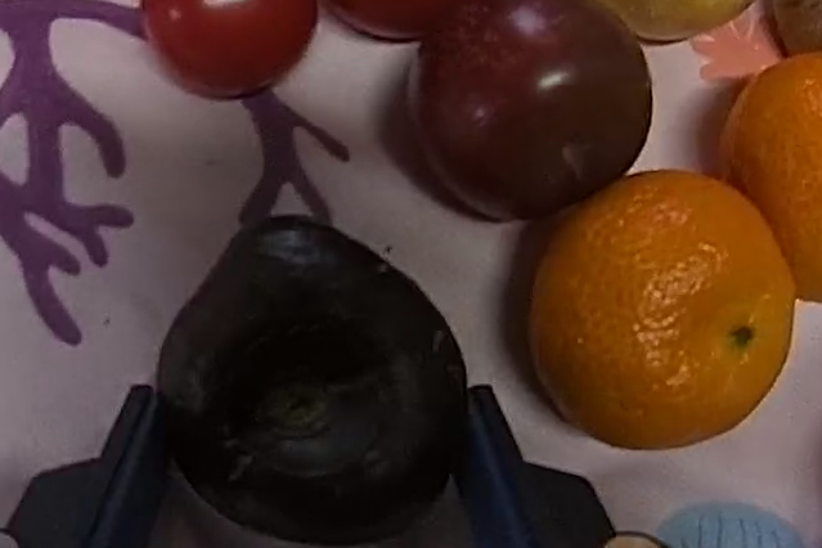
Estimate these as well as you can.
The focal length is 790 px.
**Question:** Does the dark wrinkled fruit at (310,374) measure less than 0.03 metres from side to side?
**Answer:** No.

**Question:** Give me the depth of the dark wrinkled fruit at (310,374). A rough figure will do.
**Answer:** It's roughly 4 inches from the lens.

